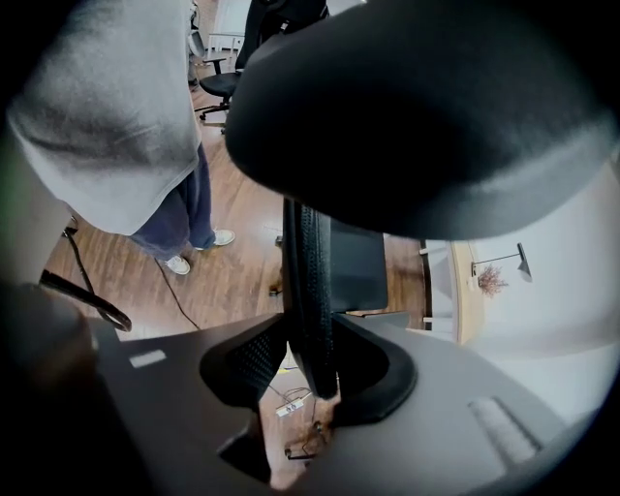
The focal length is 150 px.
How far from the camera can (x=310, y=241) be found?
77 millimetres

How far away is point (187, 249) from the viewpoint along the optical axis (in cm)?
77.3

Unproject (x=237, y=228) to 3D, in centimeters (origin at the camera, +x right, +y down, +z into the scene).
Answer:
(-51.1, -10.7, 94.4)

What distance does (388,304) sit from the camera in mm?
1276

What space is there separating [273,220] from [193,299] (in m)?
0.76

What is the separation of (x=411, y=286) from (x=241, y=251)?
1778 millimetres

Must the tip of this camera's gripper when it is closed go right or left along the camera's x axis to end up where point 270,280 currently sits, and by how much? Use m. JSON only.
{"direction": "left", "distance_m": 0.266}

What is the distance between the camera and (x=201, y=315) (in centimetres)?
70.4

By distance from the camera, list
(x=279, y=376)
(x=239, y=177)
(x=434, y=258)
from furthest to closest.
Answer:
(x=434, y=258) → (x=239, y=177) → (x=279, y=376)

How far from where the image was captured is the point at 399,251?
1557 mm

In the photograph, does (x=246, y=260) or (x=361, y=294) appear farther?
(x=246, y=260)

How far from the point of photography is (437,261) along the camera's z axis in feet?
4.94

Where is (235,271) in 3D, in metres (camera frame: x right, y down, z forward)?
(-0.485, 0.180, 0.865)

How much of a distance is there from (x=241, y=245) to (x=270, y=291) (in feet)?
1.18

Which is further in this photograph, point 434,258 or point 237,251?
point 434,258

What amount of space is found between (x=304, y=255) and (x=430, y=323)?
214.1 centimetres

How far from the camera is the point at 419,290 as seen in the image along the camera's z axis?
5.039 ft

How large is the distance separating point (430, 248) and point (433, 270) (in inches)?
11.72

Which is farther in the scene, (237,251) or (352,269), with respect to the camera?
(237,251)

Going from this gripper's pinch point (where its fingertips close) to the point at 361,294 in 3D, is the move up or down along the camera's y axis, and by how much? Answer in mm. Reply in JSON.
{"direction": "down", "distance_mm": 180}

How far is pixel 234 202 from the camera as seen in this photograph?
0.98 meters

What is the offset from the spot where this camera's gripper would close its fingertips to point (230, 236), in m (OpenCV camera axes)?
(-0.526, -0.097, 0.775)

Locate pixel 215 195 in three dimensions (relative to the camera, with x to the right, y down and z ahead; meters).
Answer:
(-0.711, -0.358, 0.938)

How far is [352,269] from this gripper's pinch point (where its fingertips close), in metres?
0.58

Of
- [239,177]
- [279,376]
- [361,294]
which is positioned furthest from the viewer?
[239,177]

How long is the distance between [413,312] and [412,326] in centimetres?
16.6

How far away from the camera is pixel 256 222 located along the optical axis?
1008 millimetres
